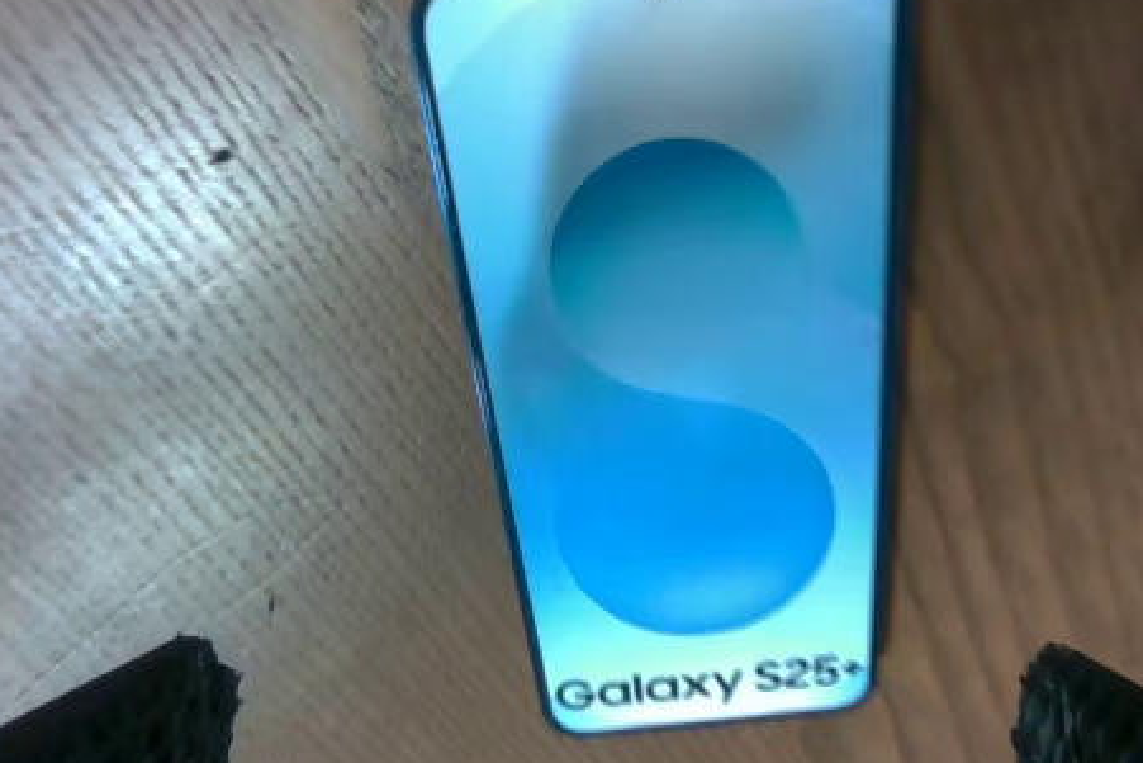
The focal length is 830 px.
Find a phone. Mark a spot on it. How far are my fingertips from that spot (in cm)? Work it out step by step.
Where the fingertips would meet: pixel (621, 690), depth ≈ 9.5 cm
Phone: pixel (665, 89), depth ≈ 13.0 cm
Forward = object depth - fingertip depth = 13.0 - 9.5 = 3.5 cm
Right of the fingertips ≈ 0.7 cm
Down from the fingertips ≈ -8.3 cm
Straight-line distance = sqrt(forward^2 + right^2 + down^2) = sqrt(3.5^2 + 0.7^2 + (-8.3)^2) = 9.0 cm
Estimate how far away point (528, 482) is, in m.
0.159
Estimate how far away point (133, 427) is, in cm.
15.8
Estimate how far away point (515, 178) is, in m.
0.134
